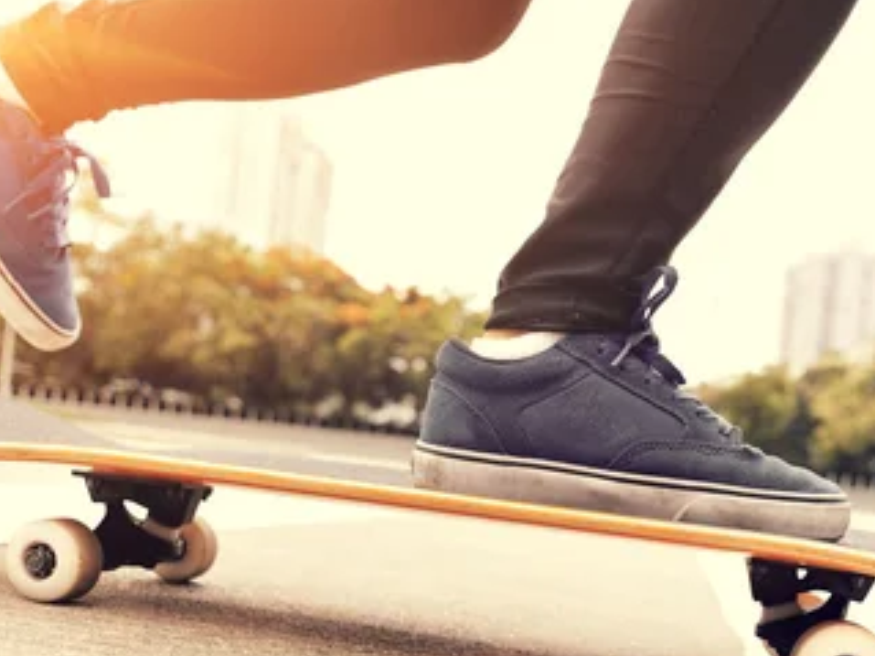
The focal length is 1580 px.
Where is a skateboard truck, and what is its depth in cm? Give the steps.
Position in the image: (113, 539)
Edge pixels: (6, 566), (204, 520)
Apparent span = sqrt((204 - 6)^2 + (566 - 520)^2) = 203 px
Real span: about 13.1 cm
Distance from the camera = focal length * real span / apparent span = 1580 * 13.1 / 203 = 102.0 cm
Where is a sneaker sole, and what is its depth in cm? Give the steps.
Position in the image: (632, 492)
Edge pixels: (412, 465), (846, 520)
Apparent span = sqrt((846 - 412)^2 + (520 - 465)^2) = 437 px
Real span: about 24.1 cm
Distance from the camera = focal length * real span / apparent span = 1580 * 24.1 / 437 = 87.1 cm
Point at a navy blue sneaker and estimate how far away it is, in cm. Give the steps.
Position in the image: (610, 437)
Edge pixels: (429, 393), (846, 498)
Apparent span = sqrt((846 - 429)^2 + (498 - 393)^2) = 430 px
Real span: about 23.7 cm
Distance from the camera = focal length * real span / apparent span = 1580 * 23.7 / 430 = 87.1 cm
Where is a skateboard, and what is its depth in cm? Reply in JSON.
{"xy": [783, 569], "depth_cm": 98.7}
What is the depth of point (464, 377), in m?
0.886
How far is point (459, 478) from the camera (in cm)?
88.5
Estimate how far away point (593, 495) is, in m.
0.874
